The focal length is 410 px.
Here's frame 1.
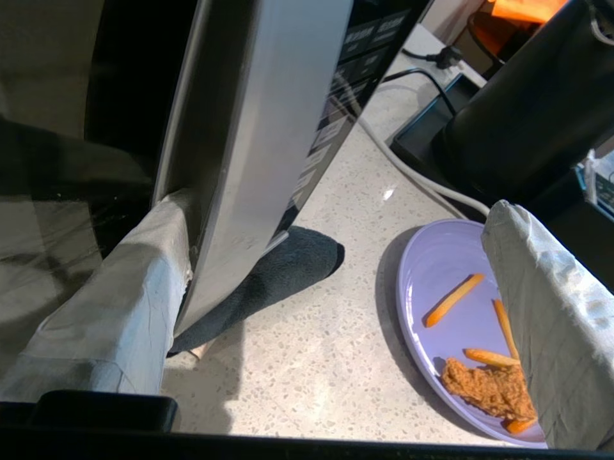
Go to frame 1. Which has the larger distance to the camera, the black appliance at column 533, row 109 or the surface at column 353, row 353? black appliance at column 533, row 109
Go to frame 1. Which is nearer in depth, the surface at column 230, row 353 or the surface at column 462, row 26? surface at column 230, row 353
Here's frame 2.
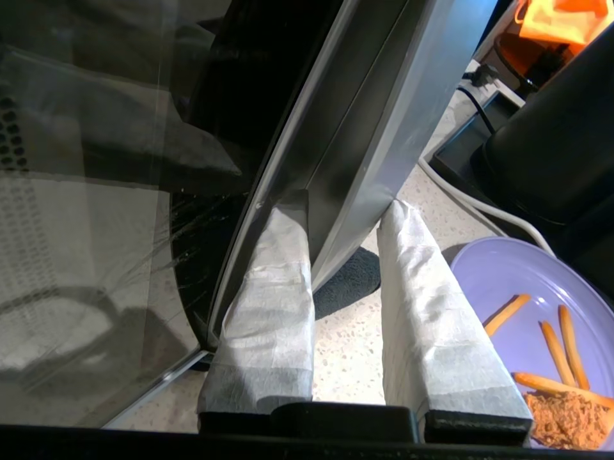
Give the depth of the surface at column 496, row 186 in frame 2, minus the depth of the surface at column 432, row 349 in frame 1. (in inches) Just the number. 3.8
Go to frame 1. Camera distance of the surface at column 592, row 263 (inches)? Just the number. 15.3
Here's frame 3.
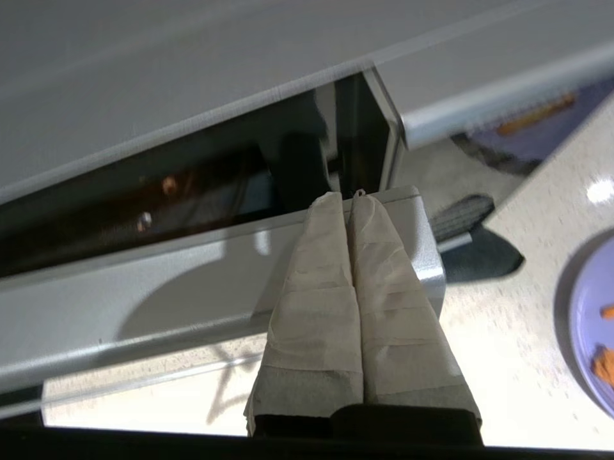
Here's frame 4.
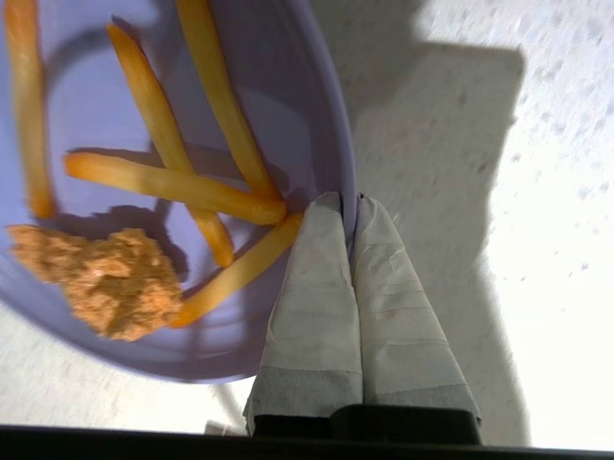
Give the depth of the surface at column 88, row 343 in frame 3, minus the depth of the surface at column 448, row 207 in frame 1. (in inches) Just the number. -12.0
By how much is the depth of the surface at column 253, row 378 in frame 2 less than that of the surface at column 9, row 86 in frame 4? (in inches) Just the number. 3.4
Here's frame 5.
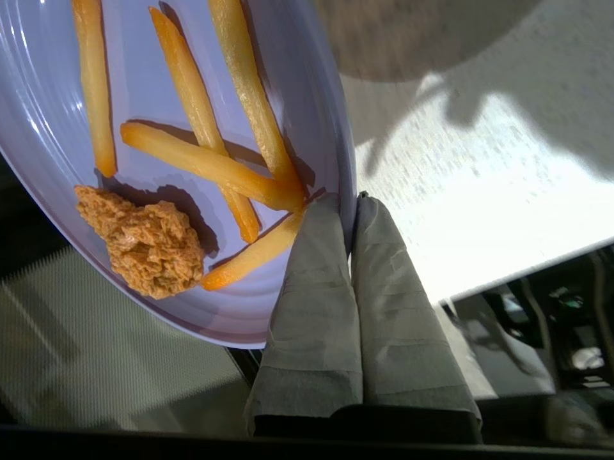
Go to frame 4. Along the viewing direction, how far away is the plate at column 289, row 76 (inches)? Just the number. 5.5
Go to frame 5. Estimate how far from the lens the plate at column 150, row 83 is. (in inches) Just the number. 6.8
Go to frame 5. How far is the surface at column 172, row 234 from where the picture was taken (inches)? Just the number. 7.5
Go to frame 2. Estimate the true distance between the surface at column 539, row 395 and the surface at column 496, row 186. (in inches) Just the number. 8.2
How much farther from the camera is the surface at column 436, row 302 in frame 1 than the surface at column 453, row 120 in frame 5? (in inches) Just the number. 4.1
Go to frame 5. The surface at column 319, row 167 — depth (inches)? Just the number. 5.5
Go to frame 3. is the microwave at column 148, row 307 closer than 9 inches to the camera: yes
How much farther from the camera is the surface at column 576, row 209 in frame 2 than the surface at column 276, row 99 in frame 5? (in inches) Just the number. 10.2
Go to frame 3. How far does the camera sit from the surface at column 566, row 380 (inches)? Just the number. 14.4
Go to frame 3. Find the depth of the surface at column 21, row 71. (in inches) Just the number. 6.2
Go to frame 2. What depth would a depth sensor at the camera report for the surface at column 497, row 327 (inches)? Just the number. 13.2
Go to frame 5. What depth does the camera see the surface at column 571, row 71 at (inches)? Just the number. 8.3
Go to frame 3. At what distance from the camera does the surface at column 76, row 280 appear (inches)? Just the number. 5.1
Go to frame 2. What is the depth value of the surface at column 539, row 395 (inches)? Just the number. 12.3
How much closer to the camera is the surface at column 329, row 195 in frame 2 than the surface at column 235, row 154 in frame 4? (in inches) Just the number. 1.5
